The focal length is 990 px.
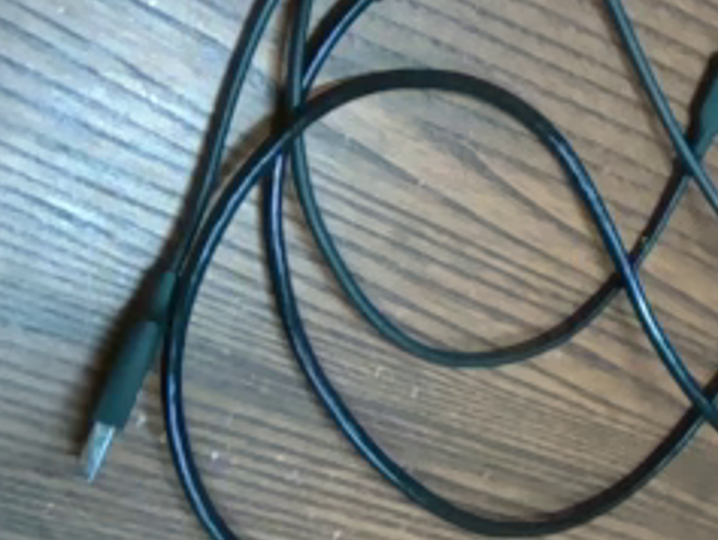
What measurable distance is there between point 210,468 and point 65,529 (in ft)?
0.116

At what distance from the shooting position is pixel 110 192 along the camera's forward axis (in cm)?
23.1

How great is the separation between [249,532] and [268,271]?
6.6 centimetres

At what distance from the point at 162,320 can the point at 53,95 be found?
5.4 cm

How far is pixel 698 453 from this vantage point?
12.42 inches

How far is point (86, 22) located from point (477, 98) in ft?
0.330

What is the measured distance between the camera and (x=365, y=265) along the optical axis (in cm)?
25.8

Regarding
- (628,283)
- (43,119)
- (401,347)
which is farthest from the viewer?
(628,283)

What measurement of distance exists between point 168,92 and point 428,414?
0.351 feet

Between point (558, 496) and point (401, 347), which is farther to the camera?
point (558, 496)

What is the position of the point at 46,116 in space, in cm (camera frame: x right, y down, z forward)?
(-6.6, -3.2, 22.4)

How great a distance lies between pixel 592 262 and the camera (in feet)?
0.951

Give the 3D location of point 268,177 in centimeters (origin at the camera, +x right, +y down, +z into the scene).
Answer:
(-2.1, -2.2, 24.4)

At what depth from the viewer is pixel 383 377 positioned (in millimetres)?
263

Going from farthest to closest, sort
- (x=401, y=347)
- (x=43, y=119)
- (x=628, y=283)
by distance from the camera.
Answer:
(x=628, y=283) → (x=401, y=347) → (x=43, y=119)

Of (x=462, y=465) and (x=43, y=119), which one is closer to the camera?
(x=43, y=119)

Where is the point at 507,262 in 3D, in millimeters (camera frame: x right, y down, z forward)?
(42, -2, 277)

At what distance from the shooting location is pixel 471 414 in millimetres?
276

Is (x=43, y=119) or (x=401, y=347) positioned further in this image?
(x=401, y=347)

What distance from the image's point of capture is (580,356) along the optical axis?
0.953ft

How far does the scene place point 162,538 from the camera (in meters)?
0.241

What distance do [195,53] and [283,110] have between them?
24mm

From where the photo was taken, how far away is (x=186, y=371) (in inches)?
9.47
